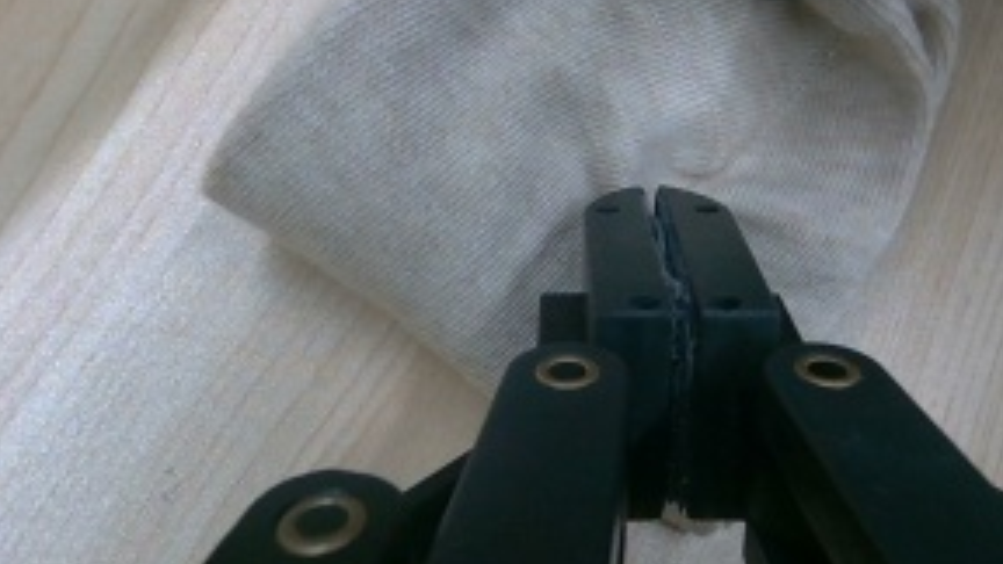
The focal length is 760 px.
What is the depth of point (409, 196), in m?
0.10
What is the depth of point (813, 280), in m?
0.12
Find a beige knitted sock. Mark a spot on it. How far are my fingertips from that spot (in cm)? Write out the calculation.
Where the fingertips would meet: at (629, 232), depth ≈ 10.8 cm
Beige knitted sock: at (548, 64), depth ≈ 11.2 cm
Ahead = object depth − fingertip depth = 11.2 − 10.8 = 0.4 cm
Right of the fingertips ≈ -1.2 cm
Down from the fingertips ≈ -2.5 cm
Straight-line distance = √(ahead² + right² + down²) = √(0.4² + (-1.2)² + (-2.5)²) = 2.8 cm
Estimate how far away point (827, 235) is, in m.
0.12
